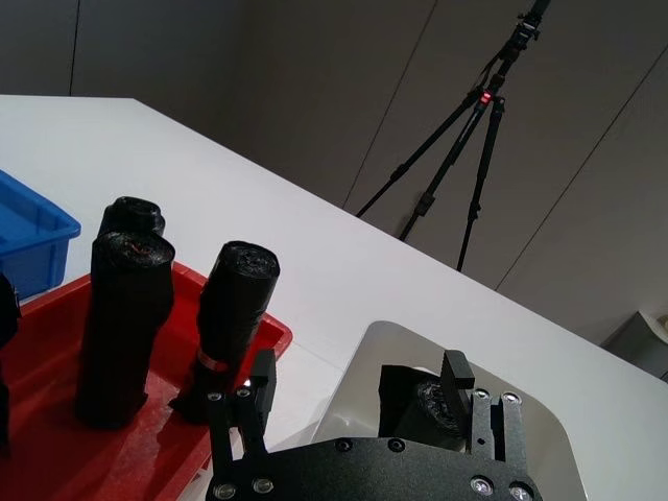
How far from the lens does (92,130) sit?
2.489 feet

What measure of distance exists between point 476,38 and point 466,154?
486mm

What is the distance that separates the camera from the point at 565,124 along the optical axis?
1.71 metres

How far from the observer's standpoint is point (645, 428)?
0.67 metres

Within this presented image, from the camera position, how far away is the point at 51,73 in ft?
4.72

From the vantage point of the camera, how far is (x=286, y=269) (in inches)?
25.03

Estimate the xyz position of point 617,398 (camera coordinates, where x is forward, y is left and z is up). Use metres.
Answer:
(0.717, -0.498, -0.257)

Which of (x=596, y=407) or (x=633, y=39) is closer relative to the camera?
(x=596, y=407)

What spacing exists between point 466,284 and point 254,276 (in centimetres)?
65.7

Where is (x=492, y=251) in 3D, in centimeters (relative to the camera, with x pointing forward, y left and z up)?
(202.5, -77.4, 1.0)

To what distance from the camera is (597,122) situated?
1.67 metres

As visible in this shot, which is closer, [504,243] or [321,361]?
[321,361]

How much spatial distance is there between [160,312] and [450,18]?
6.172ft

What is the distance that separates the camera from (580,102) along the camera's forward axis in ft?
5.46

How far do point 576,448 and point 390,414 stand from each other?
17.66 inches

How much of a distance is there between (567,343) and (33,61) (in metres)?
1.79

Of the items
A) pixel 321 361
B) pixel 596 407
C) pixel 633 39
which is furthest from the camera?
pixel 633 39

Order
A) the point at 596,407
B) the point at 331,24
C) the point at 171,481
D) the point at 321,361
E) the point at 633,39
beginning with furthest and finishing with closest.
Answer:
1. the point at 331,24
2. the point at 633,39
3. the point at 596,407
4. the point at 321,361
5. the point at 171,481

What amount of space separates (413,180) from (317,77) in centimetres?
68.7

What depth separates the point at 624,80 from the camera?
159.0cm

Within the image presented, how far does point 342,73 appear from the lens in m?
1.95

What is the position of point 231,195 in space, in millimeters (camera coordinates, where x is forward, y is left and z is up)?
(763, 194, 107)

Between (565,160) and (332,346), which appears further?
(565,160)
